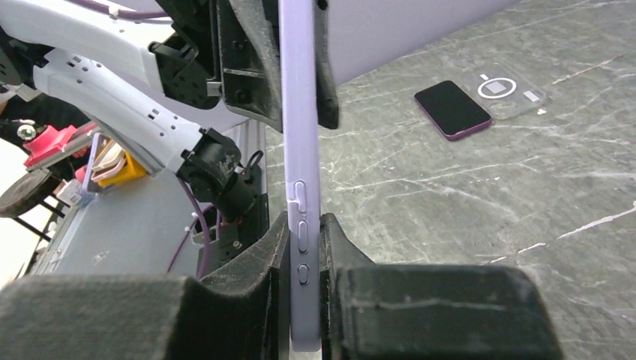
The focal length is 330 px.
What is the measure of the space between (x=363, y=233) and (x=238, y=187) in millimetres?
212

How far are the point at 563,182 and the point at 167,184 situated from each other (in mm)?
726

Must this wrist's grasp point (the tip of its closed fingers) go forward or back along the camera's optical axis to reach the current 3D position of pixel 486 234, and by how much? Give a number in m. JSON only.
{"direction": "forward", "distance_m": 0.219}

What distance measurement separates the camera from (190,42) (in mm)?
292

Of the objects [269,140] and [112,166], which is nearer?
[269,140]

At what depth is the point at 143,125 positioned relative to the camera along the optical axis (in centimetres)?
42.4

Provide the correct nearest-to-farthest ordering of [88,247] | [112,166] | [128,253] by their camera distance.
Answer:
[128,253]
[88,247]
[112,166]

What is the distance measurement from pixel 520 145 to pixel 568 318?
22.6 cm

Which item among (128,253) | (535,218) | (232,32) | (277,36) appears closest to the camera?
(277,36)

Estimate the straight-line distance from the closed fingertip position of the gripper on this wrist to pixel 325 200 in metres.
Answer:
0.36

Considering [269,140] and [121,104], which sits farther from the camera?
[269,140]

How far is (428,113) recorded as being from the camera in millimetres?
540

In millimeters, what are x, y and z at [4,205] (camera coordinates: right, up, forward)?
(-1435, -119, 1446)

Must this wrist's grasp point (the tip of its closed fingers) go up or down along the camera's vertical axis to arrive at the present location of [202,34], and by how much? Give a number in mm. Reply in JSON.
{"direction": "up", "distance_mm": 150}

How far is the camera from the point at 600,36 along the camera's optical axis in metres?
0.51

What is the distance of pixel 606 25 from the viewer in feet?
1.71

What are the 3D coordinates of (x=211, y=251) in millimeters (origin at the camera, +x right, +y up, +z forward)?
(-179, -116, 518)

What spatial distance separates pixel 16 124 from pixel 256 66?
1.39 m

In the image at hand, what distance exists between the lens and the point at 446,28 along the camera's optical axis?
71.2cm

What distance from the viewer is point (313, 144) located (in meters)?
0.12

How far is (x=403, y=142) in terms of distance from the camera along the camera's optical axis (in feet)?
1.72

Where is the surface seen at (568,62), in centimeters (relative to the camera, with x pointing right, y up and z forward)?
(38.0, 18.0, 50.0)

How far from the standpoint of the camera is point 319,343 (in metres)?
0.11

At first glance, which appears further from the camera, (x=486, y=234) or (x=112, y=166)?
(x=112, y=166)

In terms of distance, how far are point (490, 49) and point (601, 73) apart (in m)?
0.19

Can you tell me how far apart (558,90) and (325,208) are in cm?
38.2

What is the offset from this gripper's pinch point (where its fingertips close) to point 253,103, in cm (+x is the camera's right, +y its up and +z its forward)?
(-3.9, 6.6, 5.7)
